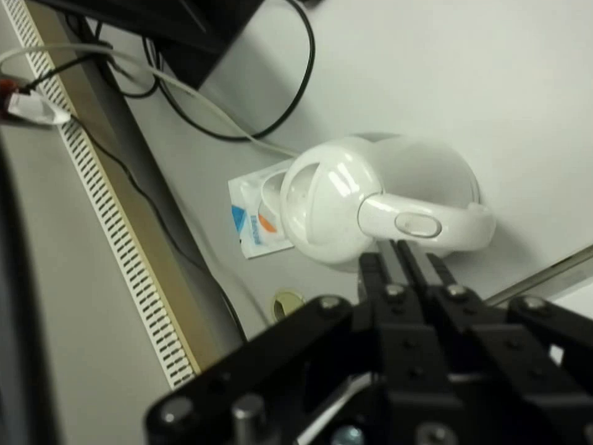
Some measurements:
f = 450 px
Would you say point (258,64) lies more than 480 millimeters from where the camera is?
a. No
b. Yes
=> b
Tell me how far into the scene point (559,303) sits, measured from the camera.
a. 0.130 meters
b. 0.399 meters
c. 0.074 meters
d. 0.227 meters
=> b
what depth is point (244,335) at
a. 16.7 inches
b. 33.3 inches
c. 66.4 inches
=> b
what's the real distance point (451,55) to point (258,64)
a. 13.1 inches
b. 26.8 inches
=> a
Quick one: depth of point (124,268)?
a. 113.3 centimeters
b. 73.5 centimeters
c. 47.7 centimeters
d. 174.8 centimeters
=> b
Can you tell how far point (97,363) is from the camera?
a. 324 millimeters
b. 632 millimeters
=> b
